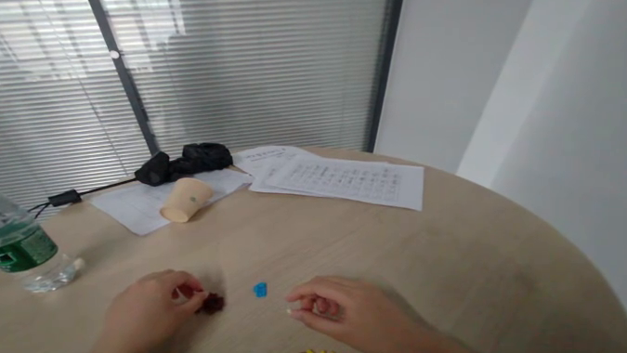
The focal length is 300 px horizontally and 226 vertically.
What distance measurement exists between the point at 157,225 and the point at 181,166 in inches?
8.87

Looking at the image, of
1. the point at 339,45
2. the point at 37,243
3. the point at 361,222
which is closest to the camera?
the point at 37,243

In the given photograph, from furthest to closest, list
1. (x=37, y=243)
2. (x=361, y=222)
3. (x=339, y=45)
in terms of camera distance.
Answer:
1. (x=339, y=45)
2. (x=361, y=222)
3. (x=37, y=243)

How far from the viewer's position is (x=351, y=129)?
159.3 cm

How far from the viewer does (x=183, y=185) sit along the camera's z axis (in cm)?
49.5

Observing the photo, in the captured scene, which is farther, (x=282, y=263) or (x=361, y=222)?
(x=361, y=222)

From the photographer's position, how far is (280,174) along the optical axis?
679 mm

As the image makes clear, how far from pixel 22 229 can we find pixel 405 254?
492 mm

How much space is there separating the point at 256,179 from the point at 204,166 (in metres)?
0.132

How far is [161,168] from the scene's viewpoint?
60.3 cm

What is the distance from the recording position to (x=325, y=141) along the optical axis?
5.169ft

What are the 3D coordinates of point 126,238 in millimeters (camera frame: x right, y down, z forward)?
(-309, 135, 436)

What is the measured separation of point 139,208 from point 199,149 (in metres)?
0.224

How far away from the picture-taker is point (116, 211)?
503mm

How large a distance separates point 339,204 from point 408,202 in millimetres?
124

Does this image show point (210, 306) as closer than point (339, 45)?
Yes

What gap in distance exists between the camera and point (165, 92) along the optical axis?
209.1 cm

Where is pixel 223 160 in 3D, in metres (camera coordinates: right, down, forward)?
(-0.214, -0.052, 0.682)

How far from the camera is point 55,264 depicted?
363 millimetres

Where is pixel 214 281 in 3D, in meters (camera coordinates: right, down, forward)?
(-0.129, 0.184, 0.362)

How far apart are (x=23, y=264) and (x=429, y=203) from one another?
0.615 m

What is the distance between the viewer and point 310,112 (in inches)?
63.91
